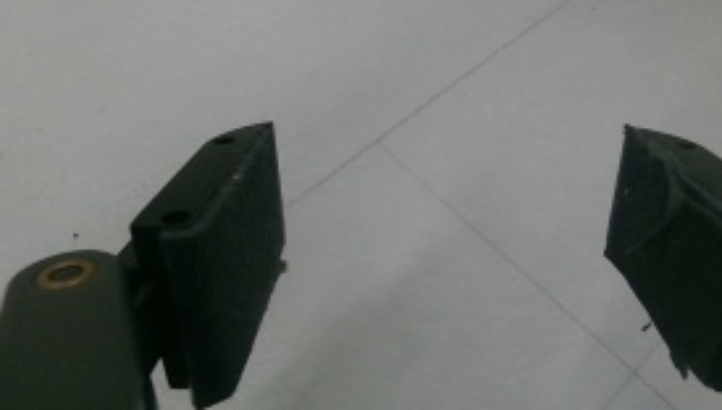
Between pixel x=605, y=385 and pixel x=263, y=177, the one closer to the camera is pixel x=263, y=177.
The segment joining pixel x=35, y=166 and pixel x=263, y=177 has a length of 97 mm.
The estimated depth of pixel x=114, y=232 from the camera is 157 mm.
